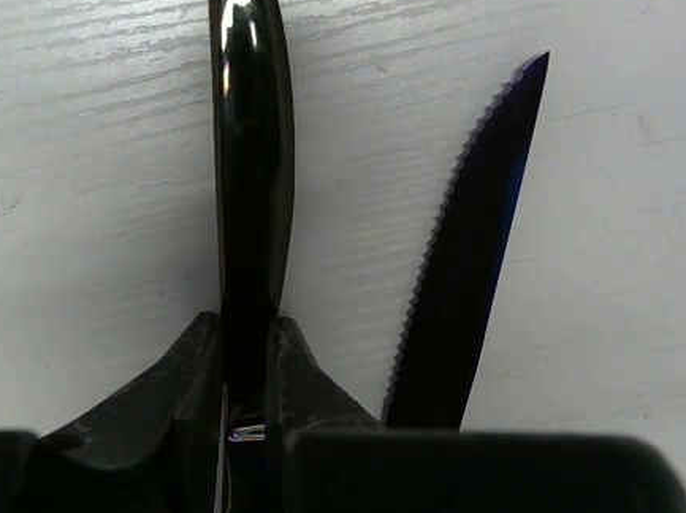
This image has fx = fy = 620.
1. Depth of the point at (477,482) from the viewer in cm?
3.4 cm
2. depth of the point at (648,387)
Answer in cm.
16.7 cm
3. Which is the far one, the point at (541,349) or the point at (663,504)?
the point at (541,349)
4. Is distance camera to the point at (620,29) smaller than 20 cm? Return a boolean.
true
5. i need the depth for the point at (586,37)
Answer in cm.
13.7 cm
6. Give me the depth of the point at (491,67). Answer in cm.
13.6 cm
7. I'm wondering how far the point at (648,387) is from the point at (586,37). Answer in cm.
8.9 cm
